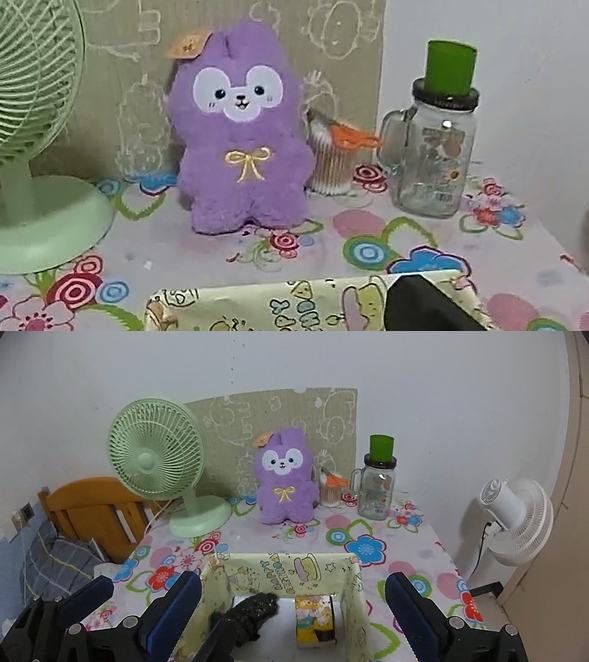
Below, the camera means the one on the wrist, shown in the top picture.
1. Is the breadth of the purple plush toy at (239, 134) smaller than 20 centimeters? Return a boolean.
True
2. Distance between the green lid at (451, 68) and the purple plush toy at (239, 134) please
(Unit: centimetres) Reply in plain English.
Looks like 22.1 centimeters.
3. The purple plush toy at (239, 134) is how far from the camera (centimetres)? Reply in plain English.
The depth is 49.0 centimeters.
